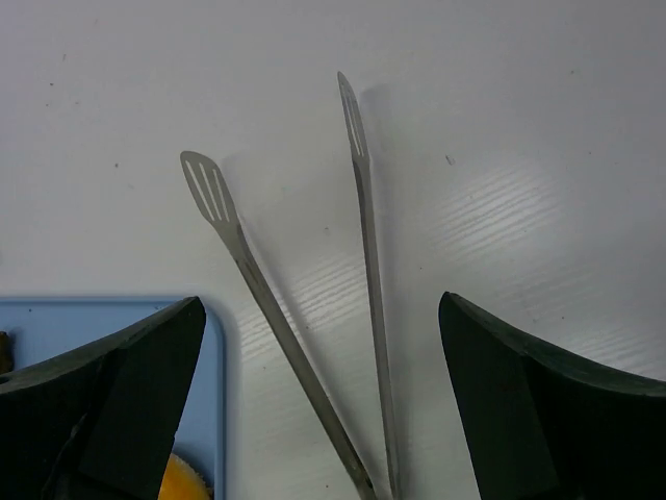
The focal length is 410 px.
**Which has more distance from the camera: the spot at (611, 379) or the spot at (301, 334)?**
the spot at (301, 334)

**Which has more distance from the camera: the spot at (480, 428) or the spot at (329, 338)?**
the spot at (329, 338)

**Which has more distance from the camera: the spot at (321, 341) or the spot at (480, 465)?**
the spot at (321, 341)

**What depth does the camera see the spot at (426, 63) at?**
266 millimetres

**What's the 3D distance the spot at (301, 334) to the spot at (426, 63)?**
196 millimetres

